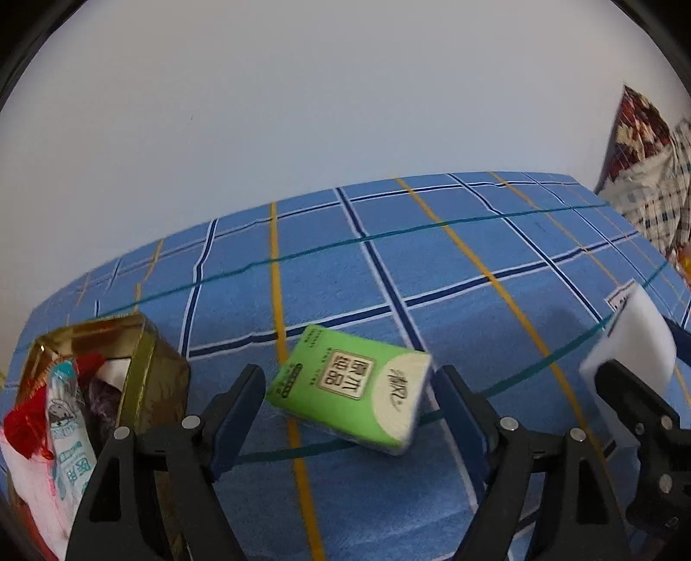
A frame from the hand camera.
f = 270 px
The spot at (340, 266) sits 21.3cm from the camera.
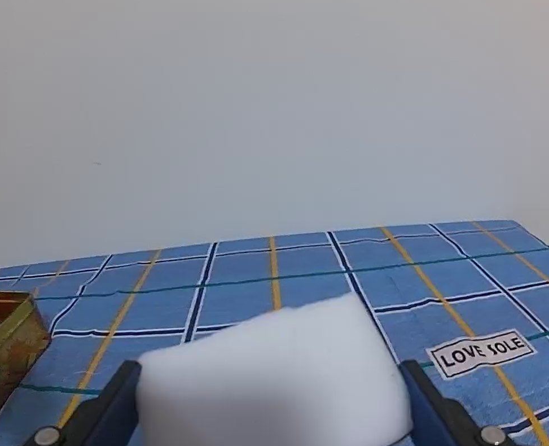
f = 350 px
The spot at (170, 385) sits 9.9cm from the camera.
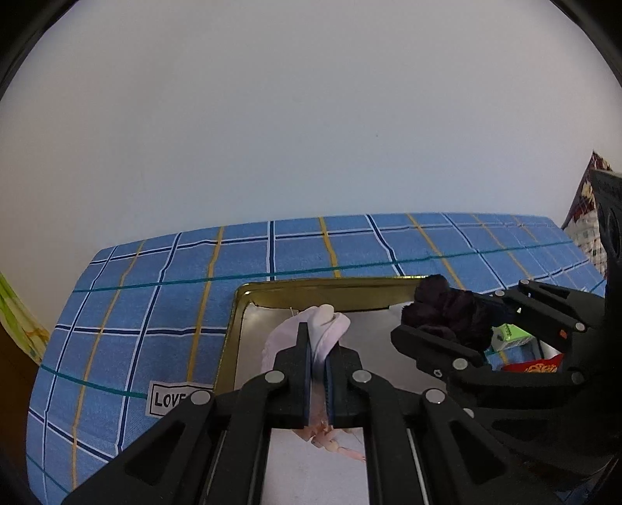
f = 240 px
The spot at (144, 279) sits 27.6cm from the camera.
